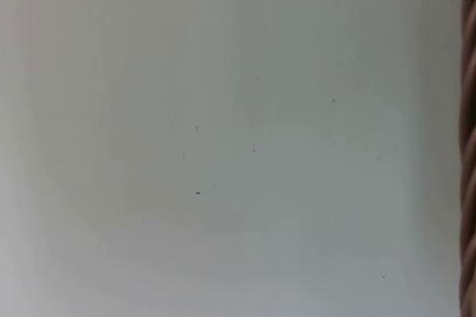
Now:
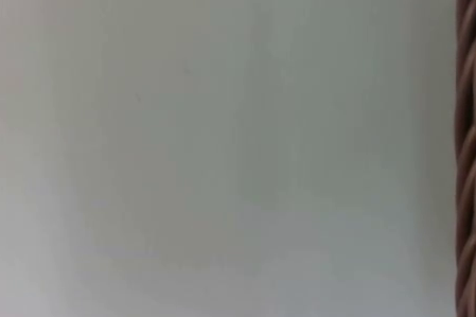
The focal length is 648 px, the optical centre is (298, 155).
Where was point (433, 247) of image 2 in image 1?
[422, 115]
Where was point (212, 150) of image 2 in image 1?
[186, 19]
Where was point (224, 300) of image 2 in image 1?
[211, 174]
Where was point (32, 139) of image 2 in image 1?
out of view
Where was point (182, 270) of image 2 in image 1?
[166, 145]
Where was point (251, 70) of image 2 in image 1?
out of view
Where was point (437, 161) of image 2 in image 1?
[424, 26]
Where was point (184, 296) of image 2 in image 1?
[170, 171]
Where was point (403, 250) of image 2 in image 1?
[391, 119]
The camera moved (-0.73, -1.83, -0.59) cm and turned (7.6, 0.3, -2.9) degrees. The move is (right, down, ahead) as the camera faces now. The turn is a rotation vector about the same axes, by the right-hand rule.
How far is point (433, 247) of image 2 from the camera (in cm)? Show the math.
In image 1: (422, 115)
Lens distortion: small
With the camera's turn undone = (422, 115) rotated by (-7.6, -0.3, 2.9) degrees = (418, 207)
Shift in y = 207 − 247 = -40 px
Pixels from centre = 207 − 155 = 52 px
Depth = (focal length × move down − pixels from centre × move ahead) / shift = (648 × (-1.83) − 52 × (-0.59)) / (-40) = (-1185.84 − (-30.68)) / (-40) = -1155.16 / (-40) = 28.9 cm
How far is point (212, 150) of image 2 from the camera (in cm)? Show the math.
In image 1: (186, 19)
Lens distortion: small
With the camera's turn undone = (186, 19) rotated by (-7.6, -0.3, 2.9) degrees = (189, 101)
Shift in y = 101 − 150 = -49 px
Pixels from centre = 101 − 155 = -54 px
Depth = (focal length × move down − pixels from centre × move ahead) / shift = (648 × (-1.83) − (-54) × (-0.59)) / (-49) = (-1185.84 − 31.86) / (-49) = -1217.7 / (-49) = 24.9 cm
